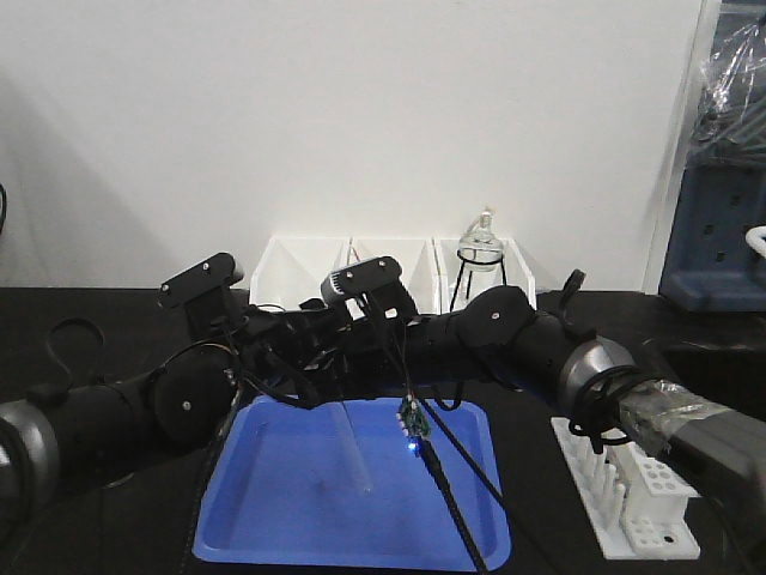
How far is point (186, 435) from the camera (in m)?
0.356
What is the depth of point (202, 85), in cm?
103.7
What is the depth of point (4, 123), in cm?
104.9
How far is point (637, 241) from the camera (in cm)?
114.3
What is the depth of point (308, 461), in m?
0.744
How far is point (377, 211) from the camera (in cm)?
112.2
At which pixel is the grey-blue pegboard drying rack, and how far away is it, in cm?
(711, 267), 112.4 cm
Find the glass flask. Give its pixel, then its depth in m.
(481, 249), 1.027 m
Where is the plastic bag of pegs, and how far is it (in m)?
(733, 92), 0.944 m
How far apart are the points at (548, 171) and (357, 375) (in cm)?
71.5
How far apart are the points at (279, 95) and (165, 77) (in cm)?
20.1
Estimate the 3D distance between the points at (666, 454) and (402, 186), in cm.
84.6
